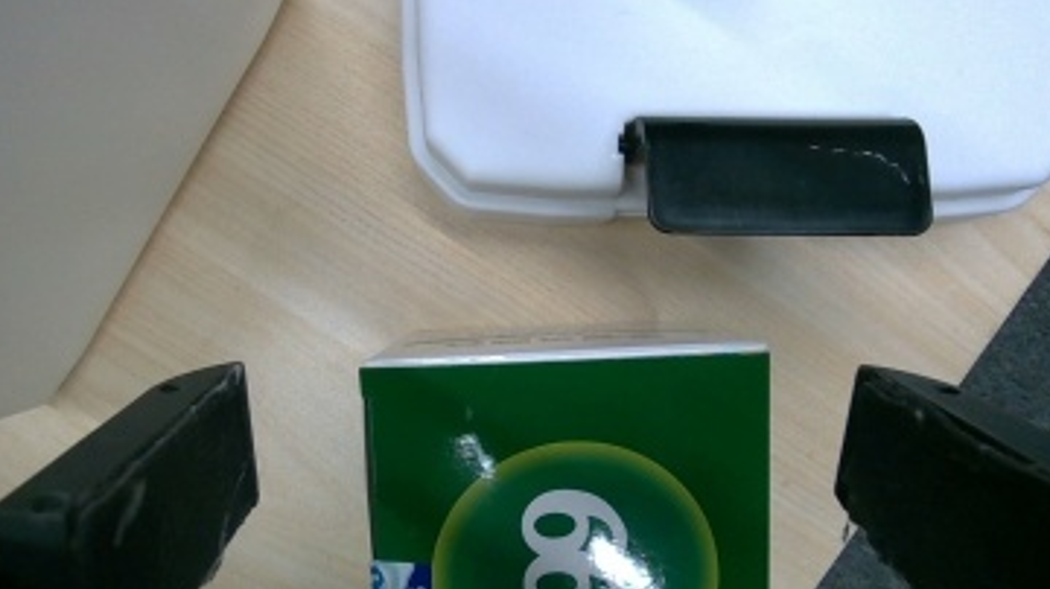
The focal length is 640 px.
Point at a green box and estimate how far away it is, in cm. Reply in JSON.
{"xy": [567, 514], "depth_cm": 11.9}
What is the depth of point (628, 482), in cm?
11.9
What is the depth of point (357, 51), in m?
0.186
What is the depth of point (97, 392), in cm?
19.6
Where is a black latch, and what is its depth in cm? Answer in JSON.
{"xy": [774, 173], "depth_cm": 14.7}
